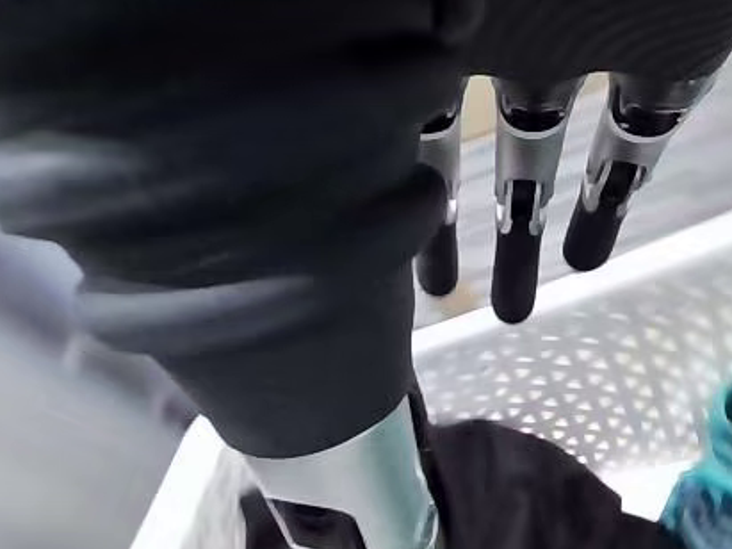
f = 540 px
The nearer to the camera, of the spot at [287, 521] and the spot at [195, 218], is the spot at [195, 218].
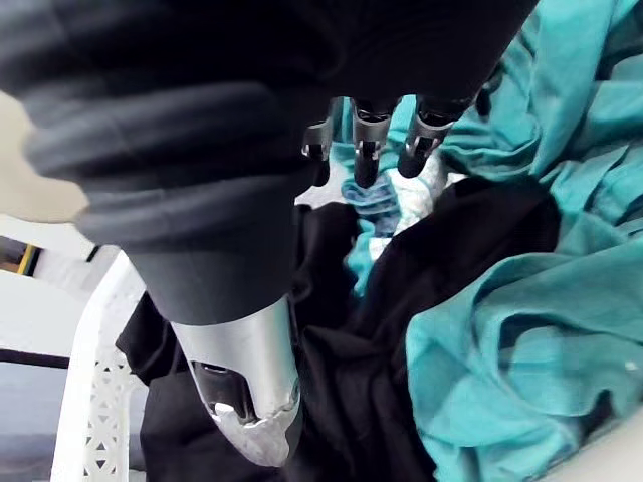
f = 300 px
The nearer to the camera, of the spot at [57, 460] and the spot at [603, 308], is the spot at [603, 308].
